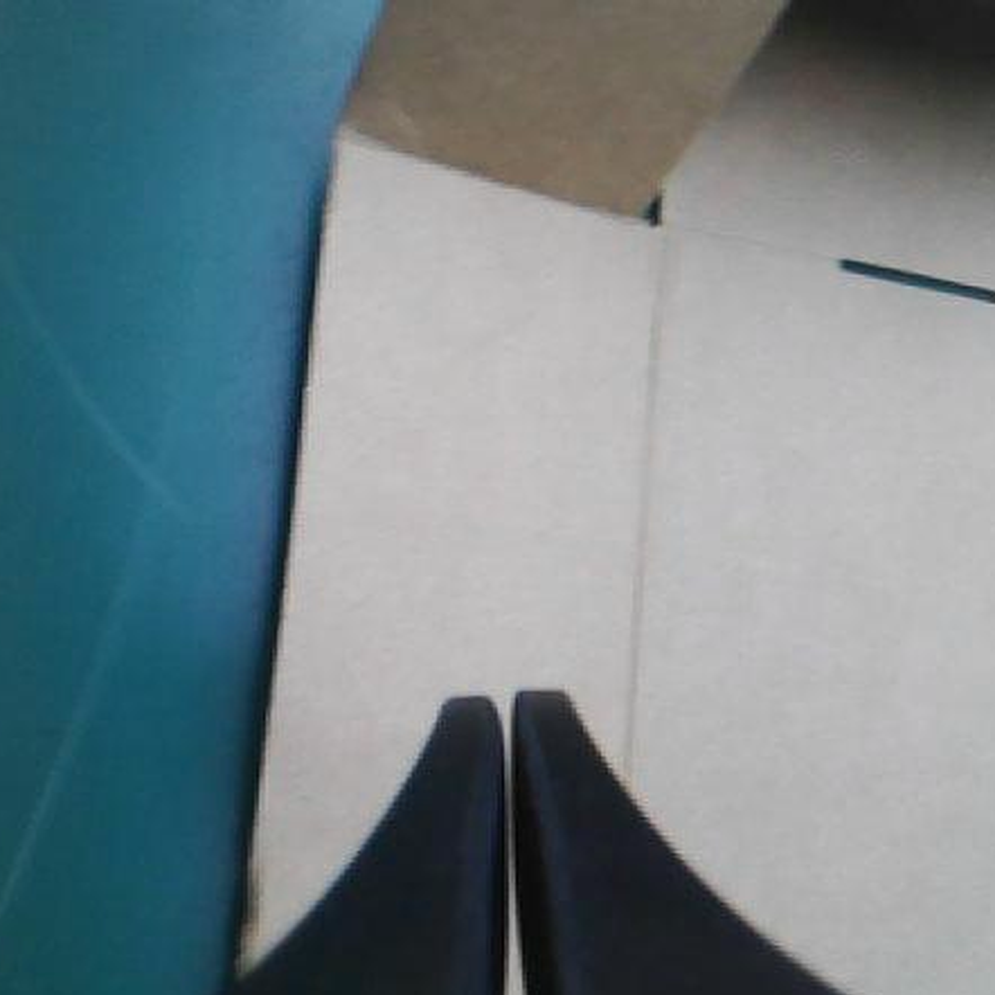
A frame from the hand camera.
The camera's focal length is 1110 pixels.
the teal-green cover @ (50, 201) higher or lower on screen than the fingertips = higher
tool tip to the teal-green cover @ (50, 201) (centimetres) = 24
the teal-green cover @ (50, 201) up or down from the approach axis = up
